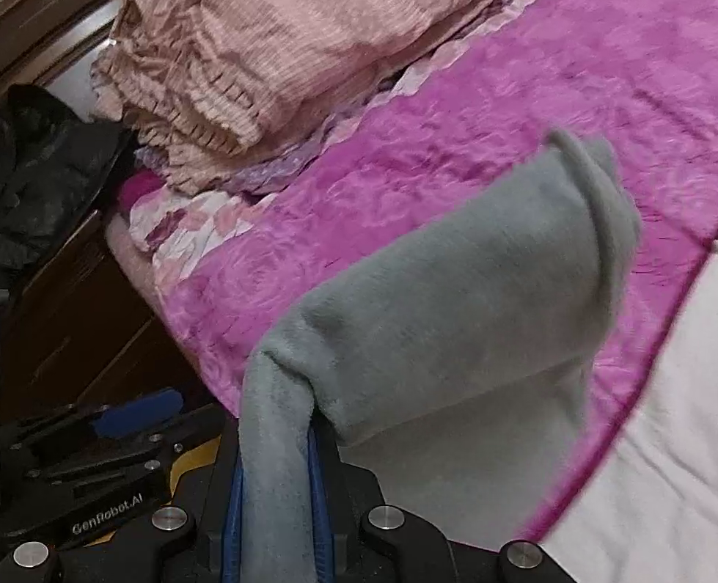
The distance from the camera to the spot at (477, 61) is 0.545m.
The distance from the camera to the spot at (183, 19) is 0.520m.
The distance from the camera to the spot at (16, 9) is 0.628m.
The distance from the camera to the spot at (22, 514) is 0.118m.
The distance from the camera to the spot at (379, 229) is 0.384m.
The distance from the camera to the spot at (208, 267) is 0.404m.
